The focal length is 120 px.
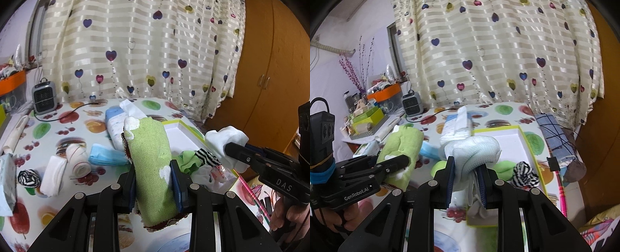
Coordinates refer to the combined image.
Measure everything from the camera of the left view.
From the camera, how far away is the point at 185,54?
2.273 ft

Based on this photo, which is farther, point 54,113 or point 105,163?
point 54,113

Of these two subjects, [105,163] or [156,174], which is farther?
[105,163]

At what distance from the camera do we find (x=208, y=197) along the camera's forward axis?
2.43 inches

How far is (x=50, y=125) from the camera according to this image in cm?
31.7

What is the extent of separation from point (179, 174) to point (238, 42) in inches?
42.99

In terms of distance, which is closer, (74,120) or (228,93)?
(74,120)

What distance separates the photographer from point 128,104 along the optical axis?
34.6cm

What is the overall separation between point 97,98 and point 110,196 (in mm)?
644

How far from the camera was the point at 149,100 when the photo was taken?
1.976 ft

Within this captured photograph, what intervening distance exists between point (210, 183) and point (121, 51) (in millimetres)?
682

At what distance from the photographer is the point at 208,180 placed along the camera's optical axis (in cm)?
20.9

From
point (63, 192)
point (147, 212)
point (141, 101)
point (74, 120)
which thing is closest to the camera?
point (147, 212)

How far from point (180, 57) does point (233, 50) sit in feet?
1.49

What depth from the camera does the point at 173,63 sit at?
701 millimetres

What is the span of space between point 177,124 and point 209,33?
0.74 meters

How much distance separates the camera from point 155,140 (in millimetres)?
108

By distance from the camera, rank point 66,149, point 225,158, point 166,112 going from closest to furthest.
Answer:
1. point 225,158
2. point 66,149
3. point 166,112

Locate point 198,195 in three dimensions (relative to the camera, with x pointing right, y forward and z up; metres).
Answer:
(0.028, 0.065, -0.044)

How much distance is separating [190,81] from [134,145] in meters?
0.84

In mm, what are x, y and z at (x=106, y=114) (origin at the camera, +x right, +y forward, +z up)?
(-140, 334, 34)

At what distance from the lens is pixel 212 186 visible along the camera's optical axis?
20.2 centimetres

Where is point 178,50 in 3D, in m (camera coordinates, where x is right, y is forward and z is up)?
(0.148, 0.667, 0.483)
